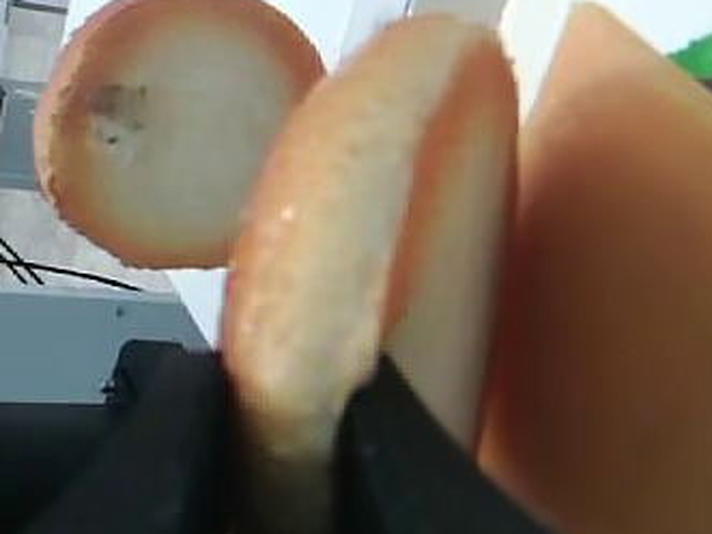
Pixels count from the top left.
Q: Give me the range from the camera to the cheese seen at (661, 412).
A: The cheese seen at (661, 412) is at a depth of 13.3 cm.
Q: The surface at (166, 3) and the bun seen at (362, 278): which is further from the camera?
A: Of the pair the surface at (166, 3) and the bun seen at (362, 278), the one farther out is the surface at (166, 3).
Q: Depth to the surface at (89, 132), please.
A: Along the camera's viewing axis, the surface at (89, 132) is 30.8 cm out.
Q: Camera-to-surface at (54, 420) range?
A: The surface at (54, 420) lies at roughly 45.8 cm from the camera.
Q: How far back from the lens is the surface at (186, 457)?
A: The scene depth at the surface at (186, 457) is 9.3 cm.
